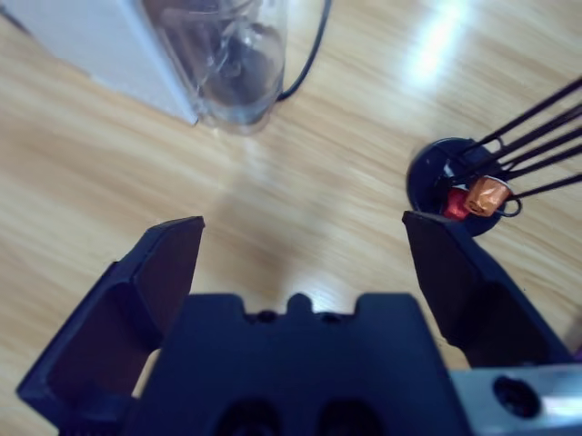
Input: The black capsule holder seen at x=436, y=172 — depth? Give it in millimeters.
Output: about 287 millimeters
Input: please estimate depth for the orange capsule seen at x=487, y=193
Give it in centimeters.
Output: about 22.3 centimeters
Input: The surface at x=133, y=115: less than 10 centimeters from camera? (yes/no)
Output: no
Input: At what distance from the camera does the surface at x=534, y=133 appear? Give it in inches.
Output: about 7.8 inches
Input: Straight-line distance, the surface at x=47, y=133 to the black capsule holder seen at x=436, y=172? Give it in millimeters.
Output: about 413 millimeters
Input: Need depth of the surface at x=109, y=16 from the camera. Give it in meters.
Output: about 0.164 meters
